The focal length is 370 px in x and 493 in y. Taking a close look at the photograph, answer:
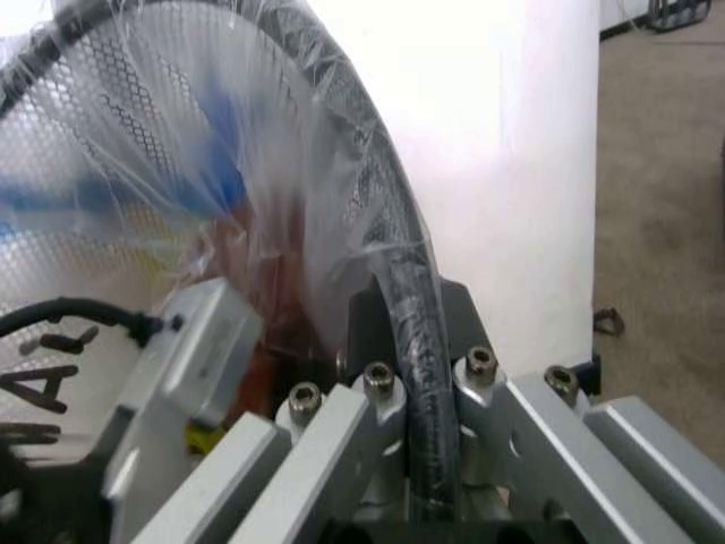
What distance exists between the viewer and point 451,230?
19.13 inches

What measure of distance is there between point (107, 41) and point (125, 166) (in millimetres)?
44

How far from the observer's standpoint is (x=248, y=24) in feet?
0.364

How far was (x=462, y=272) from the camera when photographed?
1.666 feet

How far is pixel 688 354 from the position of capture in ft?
1.959

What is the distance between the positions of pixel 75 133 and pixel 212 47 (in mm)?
77

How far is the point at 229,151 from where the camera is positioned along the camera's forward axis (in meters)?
0.158

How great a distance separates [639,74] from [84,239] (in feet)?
7.159

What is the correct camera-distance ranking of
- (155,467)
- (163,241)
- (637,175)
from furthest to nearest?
1. (637,175)
2. (163,241)
3. (155,467)

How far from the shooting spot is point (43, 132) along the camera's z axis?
0.494 ft

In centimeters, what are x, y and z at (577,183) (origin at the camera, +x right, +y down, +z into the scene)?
(28.7, -9.2, 48.0)

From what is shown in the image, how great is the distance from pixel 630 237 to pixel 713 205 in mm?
205

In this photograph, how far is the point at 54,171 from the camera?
160 mm

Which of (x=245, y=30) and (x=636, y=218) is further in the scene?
(x=636, y=218)

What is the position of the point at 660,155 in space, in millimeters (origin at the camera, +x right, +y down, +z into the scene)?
(907, -272, 1091)

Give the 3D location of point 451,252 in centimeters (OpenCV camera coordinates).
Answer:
(12.5, -2.5, 49.7)

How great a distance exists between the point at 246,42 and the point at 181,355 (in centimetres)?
8.5

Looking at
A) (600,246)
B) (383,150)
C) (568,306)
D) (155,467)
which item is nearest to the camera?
(383,150)

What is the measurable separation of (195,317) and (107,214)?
7.9 cm

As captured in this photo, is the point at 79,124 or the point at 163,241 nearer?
the point at 79,124

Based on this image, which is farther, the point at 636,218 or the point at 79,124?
the point at 636,218

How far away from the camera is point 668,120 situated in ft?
4.092

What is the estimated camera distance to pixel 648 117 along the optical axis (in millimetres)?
1308
